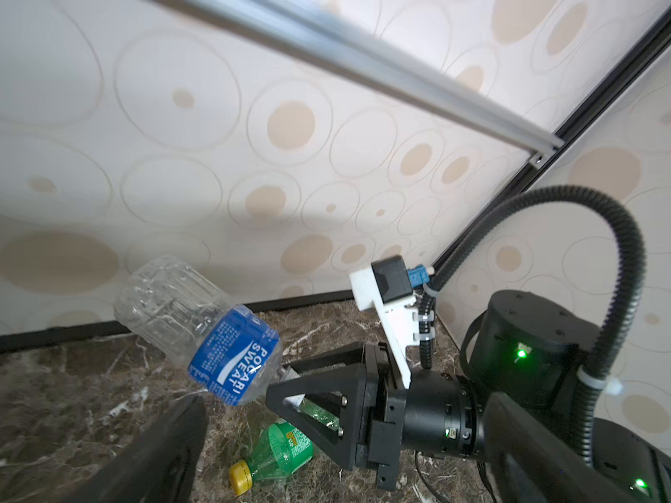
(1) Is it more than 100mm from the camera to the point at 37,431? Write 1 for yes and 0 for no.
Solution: 1
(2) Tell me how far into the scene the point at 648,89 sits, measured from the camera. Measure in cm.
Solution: 46.3
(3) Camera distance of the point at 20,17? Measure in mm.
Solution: 200
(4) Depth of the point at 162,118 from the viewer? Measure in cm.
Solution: 27.9
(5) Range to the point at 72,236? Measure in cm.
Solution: 32.9
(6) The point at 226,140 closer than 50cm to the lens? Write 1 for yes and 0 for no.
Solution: 1
